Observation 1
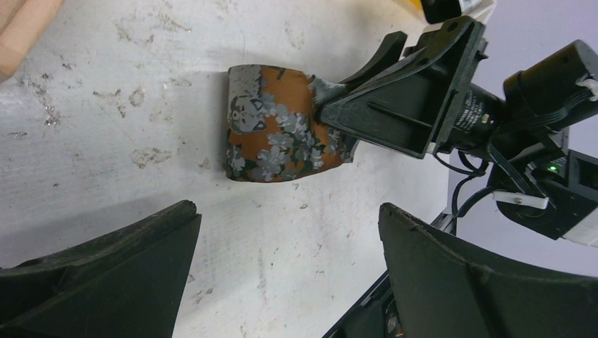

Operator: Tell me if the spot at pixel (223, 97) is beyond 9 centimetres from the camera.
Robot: yes
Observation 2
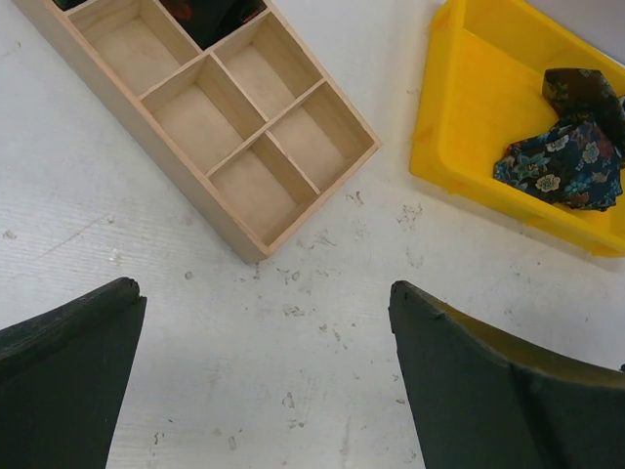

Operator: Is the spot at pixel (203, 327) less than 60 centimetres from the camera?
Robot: yes
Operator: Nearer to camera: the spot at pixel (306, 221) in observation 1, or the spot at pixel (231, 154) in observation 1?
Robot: spot at pixel (231, 154) in observation 1
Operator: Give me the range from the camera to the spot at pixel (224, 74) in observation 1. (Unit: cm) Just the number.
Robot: 20.0
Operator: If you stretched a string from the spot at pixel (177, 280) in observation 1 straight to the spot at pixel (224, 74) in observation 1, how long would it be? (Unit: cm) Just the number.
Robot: 13.3
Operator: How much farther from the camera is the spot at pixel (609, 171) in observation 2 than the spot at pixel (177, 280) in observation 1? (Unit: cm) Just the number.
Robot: 40.9
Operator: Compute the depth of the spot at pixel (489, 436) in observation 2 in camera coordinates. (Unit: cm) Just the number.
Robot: 7.9
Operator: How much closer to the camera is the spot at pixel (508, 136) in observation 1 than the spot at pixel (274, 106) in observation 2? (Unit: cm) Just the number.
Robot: 15.0
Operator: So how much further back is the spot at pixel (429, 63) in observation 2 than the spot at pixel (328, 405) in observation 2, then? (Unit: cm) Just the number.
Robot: 10.6
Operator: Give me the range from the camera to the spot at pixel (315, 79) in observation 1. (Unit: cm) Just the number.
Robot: 19.1
